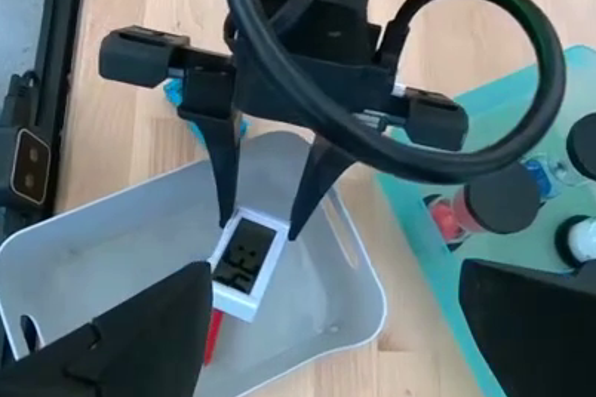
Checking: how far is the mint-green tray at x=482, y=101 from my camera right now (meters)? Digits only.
0.374
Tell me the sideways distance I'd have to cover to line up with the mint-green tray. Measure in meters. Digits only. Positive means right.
0.133
